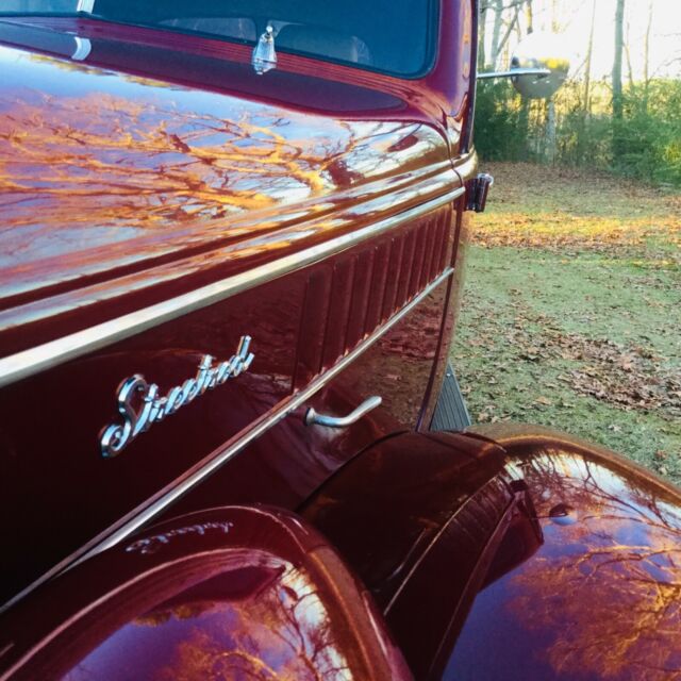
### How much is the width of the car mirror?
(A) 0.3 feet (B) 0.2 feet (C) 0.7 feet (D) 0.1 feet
A

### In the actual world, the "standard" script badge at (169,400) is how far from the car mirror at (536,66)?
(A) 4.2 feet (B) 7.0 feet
A

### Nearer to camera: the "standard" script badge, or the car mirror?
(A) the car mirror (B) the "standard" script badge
B

